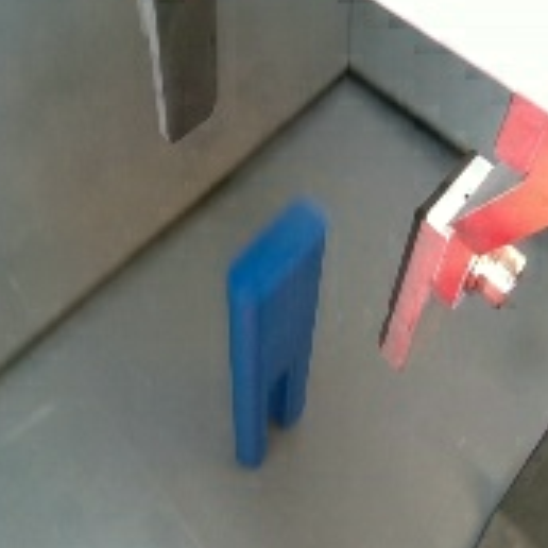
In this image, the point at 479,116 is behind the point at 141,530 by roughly 5 inches.
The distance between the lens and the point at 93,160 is 11 inches.
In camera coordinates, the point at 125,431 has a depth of 9 inches.
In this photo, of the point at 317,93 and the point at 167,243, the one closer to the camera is the point at 167,243.
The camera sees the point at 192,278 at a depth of 11 inches.
